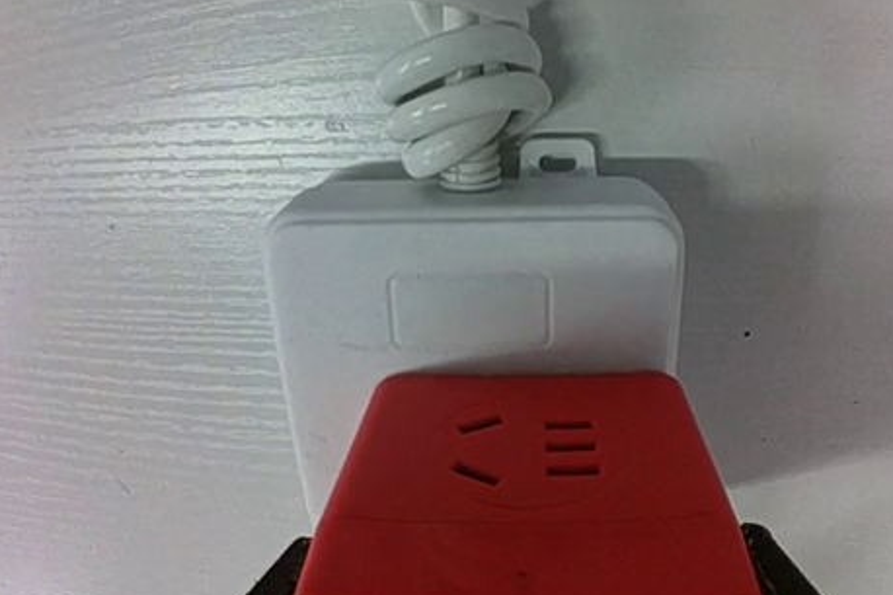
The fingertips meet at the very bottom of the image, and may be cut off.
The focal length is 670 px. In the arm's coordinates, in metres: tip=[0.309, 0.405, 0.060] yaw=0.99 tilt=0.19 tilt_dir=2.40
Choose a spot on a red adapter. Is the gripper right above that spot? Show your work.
Red adapter: at (527, 539)
Spot straight below the gripper: (514, 379)
Gap right in the image: about 0.000 m
Gap up in the image: about 0.022 m (as if seen from straight overhead; perspective puts the point's pixel below the landing spot)
Image right, in the arm's axes = (cos(yaw), sin(yaw)) = (cos(0.99), sin(0.99)) = (0.549, 0.836)
Image up, in the arm's axes = (-sin(yaw), cos(yaw)) = (-0.836, 0.549)
Move = gap right * image right + gap up * image up = 0.000 * (0.549, 0.836) + 0.022 * (-0.836, 0.549) = (-0.018, 0.012) m
New position = tip + move = (0.309, 0.405) + (-0.018, 0.012) = (0.291, 0.417) m
Distance to move = sqrt((-0.018)^2 + 0.012^2) = 0.022 m
Lined up (within 0.02 m)? 0.022 >= 0.02, so no
